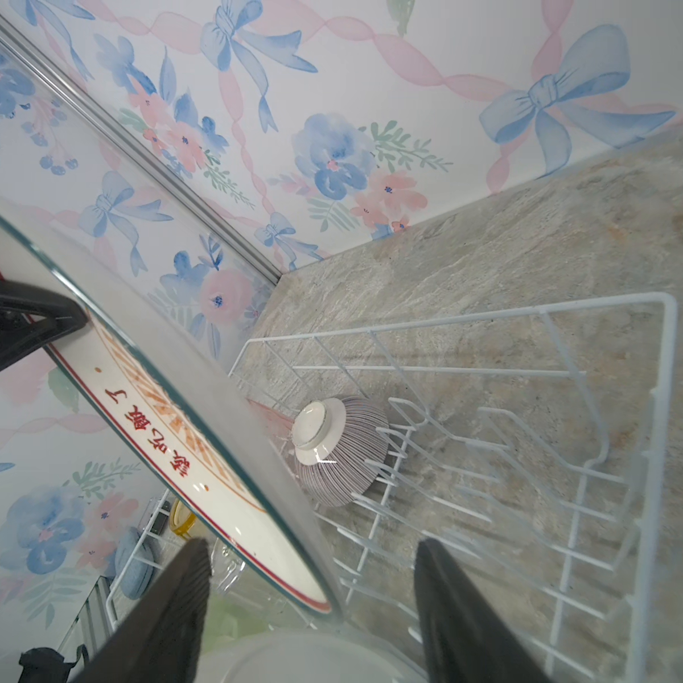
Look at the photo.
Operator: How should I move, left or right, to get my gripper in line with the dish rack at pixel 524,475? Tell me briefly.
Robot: Right, that's it.
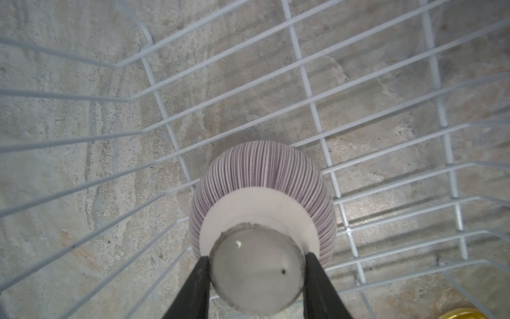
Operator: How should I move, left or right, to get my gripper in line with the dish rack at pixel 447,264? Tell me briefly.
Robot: Right, that's it.
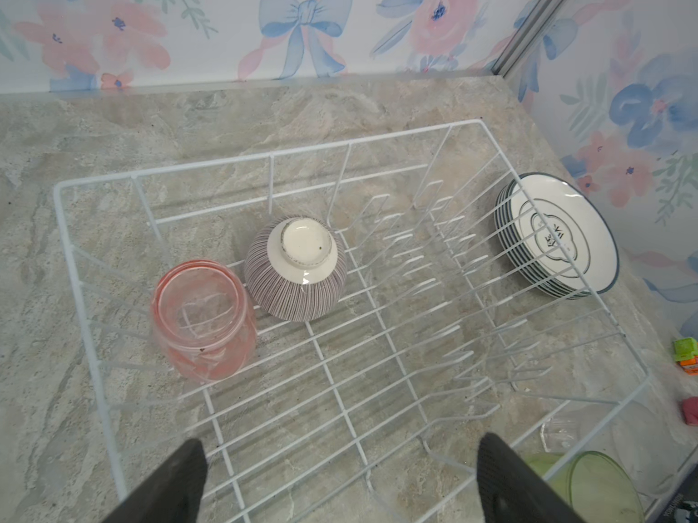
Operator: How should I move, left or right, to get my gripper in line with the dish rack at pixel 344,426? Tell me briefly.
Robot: Right, that's it.
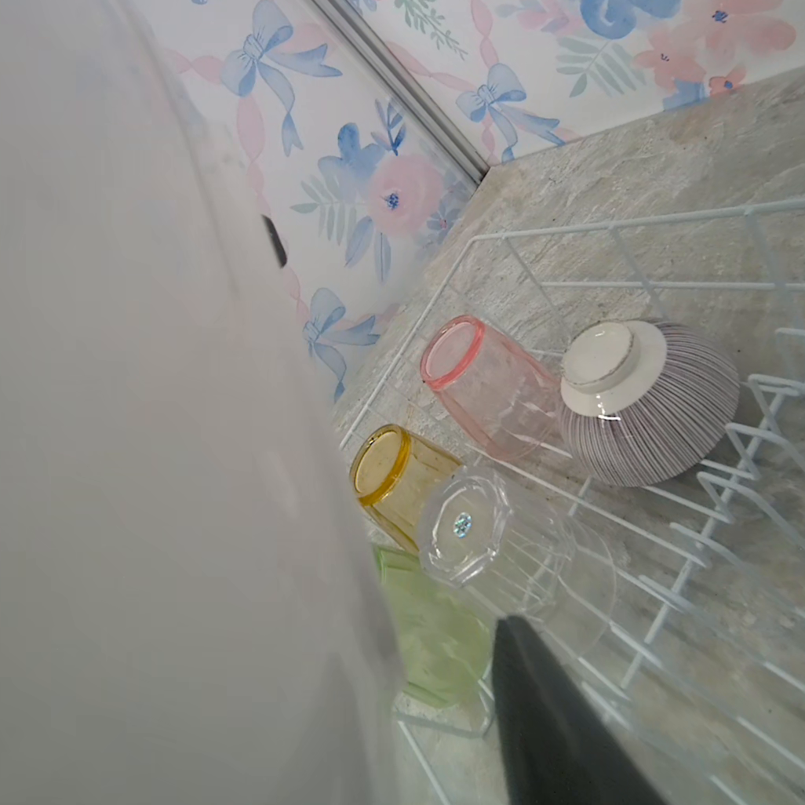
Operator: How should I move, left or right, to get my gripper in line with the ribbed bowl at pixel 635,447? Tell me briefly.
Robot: Right, that's it.
